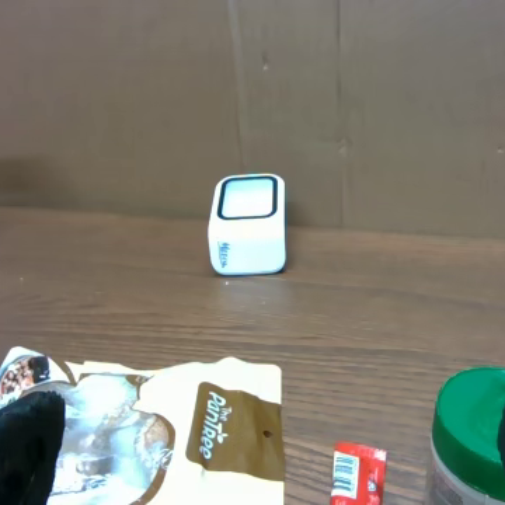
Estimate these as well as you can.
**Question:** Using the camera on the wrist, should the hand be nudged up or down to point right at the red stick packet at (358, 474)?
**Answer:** Down

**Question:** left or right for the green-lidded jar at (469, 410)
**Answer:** Right

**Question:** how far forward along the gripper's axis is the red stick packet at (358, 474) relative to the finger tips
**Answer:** About 5.0 inches

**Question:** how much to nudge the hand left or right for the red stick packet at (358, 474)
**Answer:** 1.8 inches right

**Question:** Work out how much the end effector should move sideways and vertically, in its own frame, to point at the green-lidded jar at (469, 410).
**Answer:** 3.4 inches right; 3.3 inches down

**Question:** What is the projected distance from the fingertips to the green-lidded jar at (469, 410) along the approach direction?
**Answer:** About 3.5 inches

